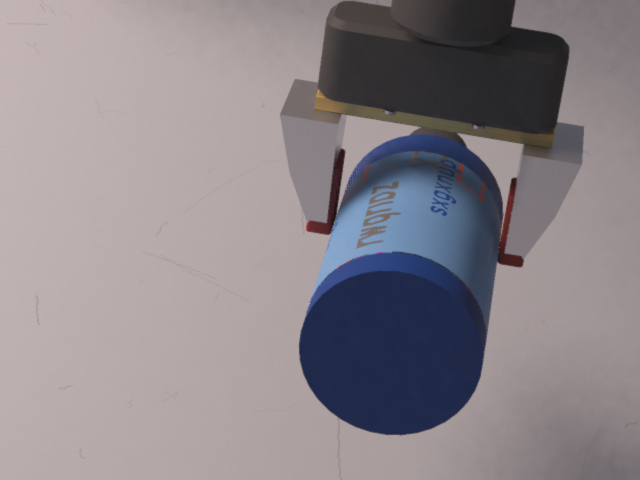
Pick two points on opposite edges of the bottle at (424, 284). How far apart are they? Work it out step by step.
Physical size ≈ 6.4 cm
Edge pixels: (320, 267), (492, 295)
Apparent size = √((492 - 320)² + (295 - 267)²) = 174 px
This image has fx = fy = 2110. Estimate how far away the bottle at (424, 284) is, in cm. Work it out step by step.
Distance from the camera = focal length · physical size / apparent size = 2110 · 6.4 / 174 = 77.6 cm
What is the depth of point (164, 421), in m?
0.887
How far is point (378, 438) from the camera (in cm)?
92.1
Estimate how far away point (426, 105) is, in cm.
79.1
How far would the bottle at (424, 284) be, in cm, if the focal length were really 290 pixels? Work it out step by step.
Distance from the camera = focal length · physical size / apparent size = 290 · 6.4 / 174 = 10.7 cm
